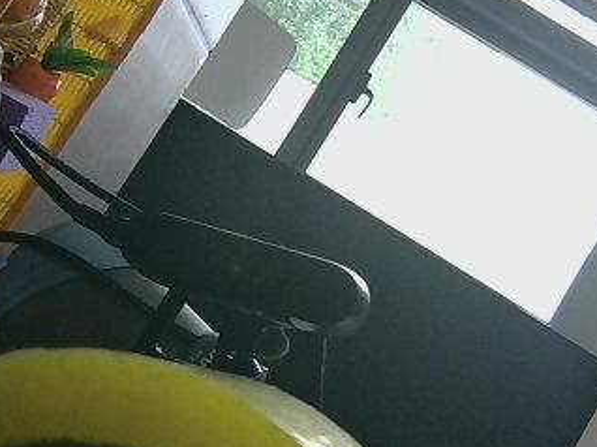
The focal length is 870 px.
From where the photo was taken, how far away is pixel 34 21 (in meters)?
0.666

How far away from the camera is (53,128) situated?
843 millimetres

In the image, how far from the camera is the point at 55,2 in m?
0.787

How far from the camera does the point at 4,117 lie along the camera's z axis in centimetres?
70.8

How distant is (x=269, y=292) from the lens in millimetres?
312

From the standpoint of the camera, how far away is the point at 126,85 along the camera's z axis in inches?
44.17

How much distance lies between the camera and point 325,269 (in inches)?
12.05
